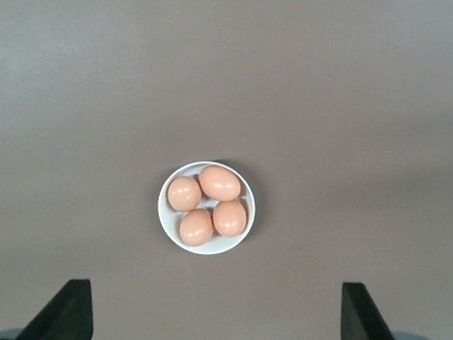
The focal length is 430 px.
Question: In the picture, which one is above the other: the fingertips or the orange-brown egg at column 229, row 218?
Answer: The orange-brown egg at column 229, row 218

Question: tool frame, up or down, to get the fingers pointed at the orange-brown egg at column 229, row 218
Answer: Down

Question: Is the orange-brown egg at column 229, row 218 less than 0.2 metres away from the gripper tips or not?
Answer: No

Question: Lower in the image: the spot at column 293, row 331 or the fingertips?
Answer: The spot at column 293, row 331

